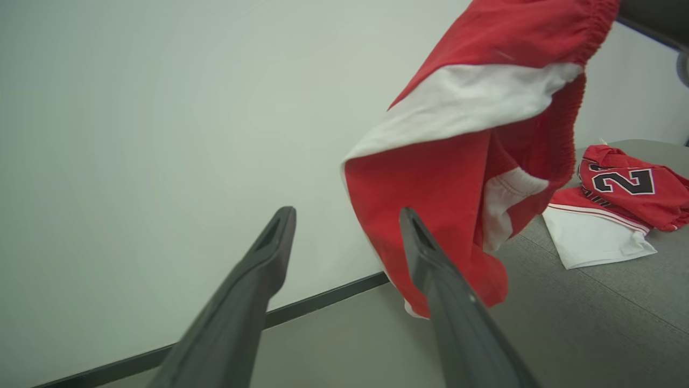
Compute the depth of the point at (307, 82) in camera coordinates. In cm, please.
45.6 cm

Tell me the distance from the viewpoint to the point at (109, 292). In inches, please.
18.1 in

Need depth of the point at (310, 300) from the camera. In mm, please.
690 mm

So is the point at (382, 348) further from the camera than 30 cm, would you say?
yes

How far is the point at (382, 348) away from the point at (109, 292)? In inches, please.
22.5 in

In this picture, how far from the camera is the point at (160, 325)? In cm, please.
53.5 cm

